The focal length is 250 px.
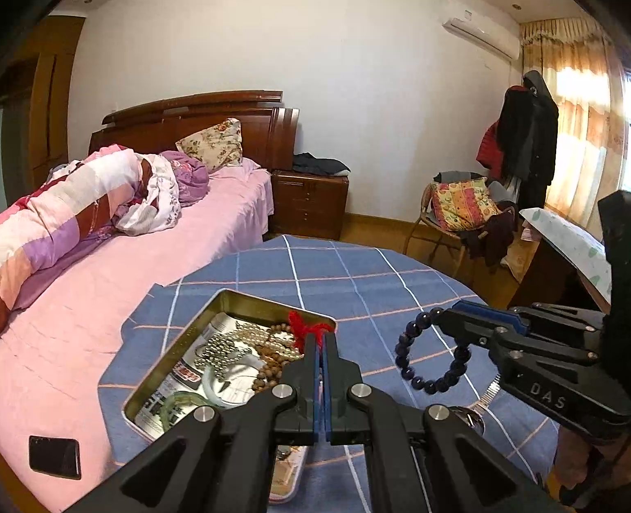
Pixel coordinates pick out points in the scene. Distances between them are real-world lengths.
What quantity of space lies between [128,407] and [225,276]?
251 millimetres

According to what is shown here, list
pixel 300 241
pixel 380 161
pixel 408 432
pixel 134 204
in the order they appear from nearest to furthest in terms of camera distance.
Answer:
pixel 408 432 < pixel 300 241 < pixel 134 204 < pixel 380 161

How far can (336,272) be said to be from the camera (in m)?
0.42

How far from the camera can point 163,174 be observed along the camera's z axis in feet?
3.00

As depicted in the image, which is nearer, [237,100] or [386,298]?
[386,298]

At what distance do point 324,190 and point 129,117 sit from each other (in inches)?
73.34

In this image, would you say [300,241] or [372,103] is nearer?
[300,241]

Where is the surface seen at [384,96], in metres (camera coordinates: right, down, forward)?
(0.538, -1.283, 1.655)

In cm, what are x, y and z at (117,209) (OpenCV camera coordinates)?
(-73.0, -19.0, 71.3)

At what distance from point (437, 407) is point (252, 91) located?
79.60 inches

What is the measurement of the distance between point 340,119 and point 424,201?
36.80 inches

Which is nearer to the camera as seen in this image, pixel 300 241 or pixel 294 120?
pixel 300 241

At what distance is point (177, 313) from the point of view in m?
0.29

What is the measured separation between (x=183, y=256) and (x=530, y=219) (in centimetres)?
148.9

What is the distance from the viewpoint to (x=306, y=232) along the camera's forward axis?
1.81 meters

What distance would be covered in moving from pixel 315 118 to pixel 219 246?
145.5cm

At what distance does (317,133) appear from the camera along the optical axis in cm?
182.6

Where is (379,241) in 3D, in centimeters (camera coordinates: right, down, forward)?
(50.0, -12.2, 192.7)

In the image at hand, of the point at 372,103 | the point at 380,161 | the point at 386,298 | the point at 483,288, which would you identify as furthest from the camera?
the point at 380,161

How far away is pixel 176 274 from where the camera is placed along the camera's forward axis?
1.955ft

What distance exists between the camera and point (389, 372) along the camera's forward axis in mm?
261

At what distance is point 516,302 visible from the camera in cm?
102.2

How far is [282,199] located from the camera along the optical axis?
1.69m
